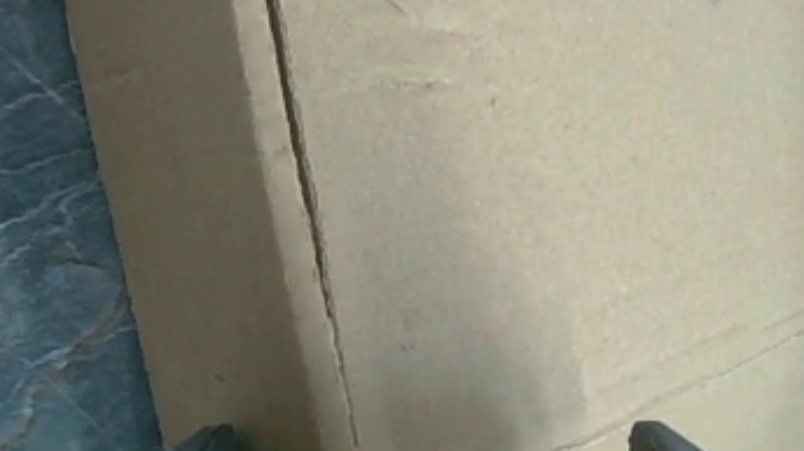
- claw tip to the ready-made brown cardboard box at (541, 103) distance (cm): 6.0
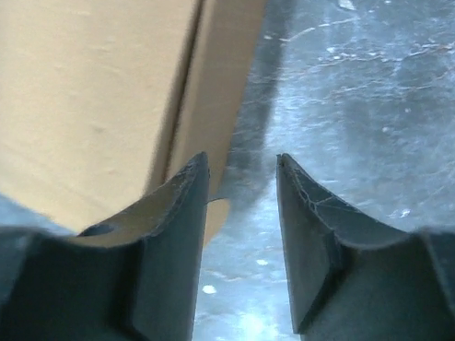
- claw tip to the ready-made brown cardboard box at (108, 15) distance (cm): 10.5
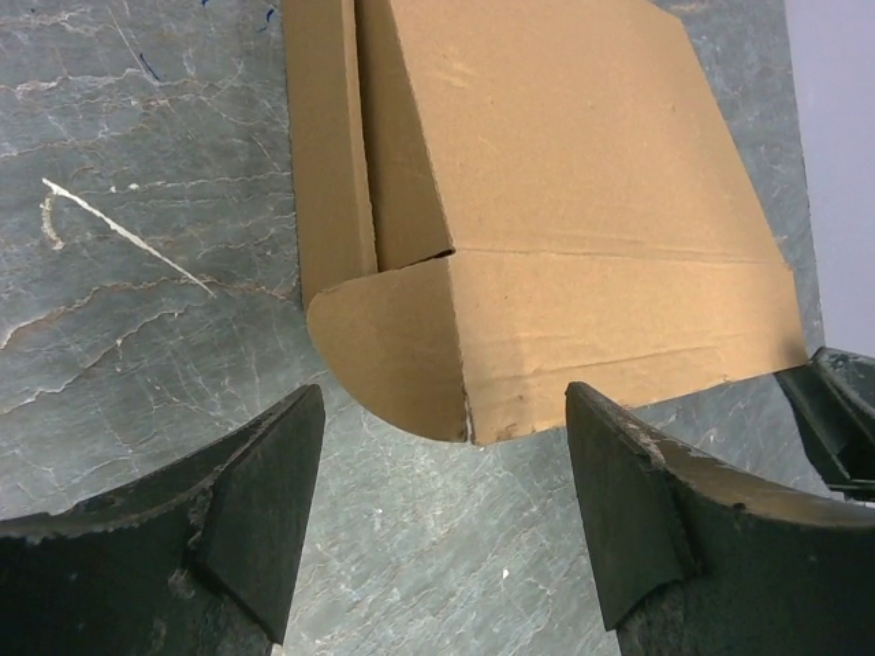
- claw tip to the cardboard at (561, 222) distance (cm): 9.0
